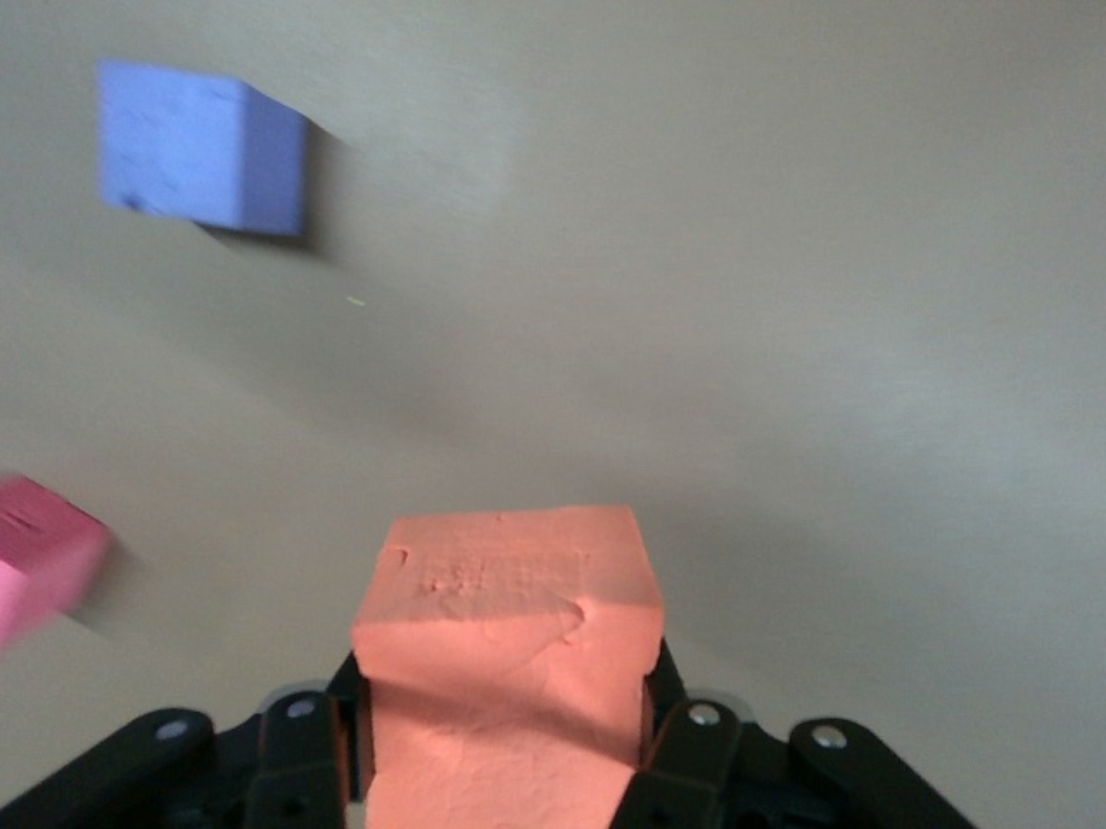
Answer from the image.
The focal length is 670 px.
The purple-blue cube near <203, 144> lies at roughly 28 centimeters from the camera.
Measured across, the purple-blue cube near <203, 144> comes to 6 centimeters.
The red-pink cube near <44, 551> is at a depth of 35 centimeters.
